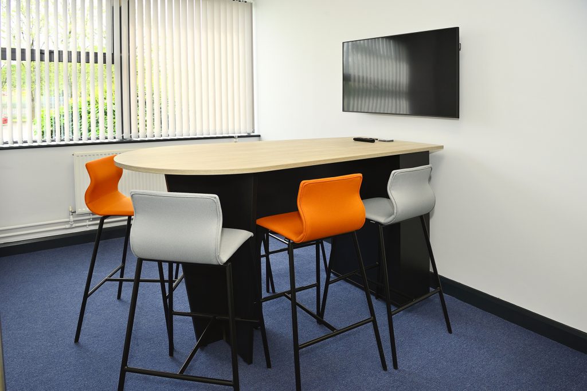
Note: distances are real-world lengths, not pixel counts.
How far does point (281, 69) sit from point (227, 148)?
8.13 ft

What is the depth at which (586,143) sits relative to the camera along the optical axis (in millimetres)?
2553

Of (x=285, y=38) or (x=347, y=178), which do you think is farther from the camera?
(x=285, y=38)

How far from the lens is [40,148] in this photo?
4.46 m

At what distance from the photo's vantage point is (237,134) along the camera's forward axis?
5641 millimetres

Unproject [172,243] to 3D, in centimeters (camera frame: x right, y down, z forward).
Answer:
(-53, 21, 204)

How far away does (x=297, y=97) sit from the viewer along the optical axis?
4.96 meters

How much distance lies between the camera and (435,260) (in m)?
3.55

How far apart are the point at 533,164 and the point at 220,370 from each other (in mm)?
2186

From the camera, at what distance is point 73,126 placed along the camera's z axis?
15.2 feet

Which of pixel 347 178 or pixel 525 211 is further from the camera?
pixel 525 211

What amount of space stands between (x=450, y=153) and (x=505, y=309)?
1.12 meters

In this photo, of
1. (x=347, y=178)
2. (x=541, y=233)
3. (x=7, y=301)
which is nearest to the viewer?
(x=347, y=178)

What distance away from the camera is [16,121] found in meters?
4.38

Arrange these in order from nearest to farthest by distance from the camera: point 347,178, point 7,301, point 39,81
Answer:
point 347,178
point 7,301
point 39,81

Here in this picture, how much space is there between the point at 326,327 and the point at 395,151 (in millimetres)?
1184

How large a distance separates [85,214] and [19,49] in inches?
65.2

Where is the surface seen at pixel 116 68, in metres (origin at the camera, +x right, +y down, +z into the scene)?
(-1.83, -1.31, 4.79)

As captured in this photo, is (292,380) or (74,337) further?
(74,337)

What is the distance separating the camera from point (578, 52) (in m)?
2.53

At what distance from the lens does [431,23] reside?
3326 mm

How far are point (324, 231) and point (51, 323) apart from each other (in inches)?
78.2

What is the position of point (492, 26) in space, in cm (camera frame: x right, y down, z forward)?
(126, -107, 294)
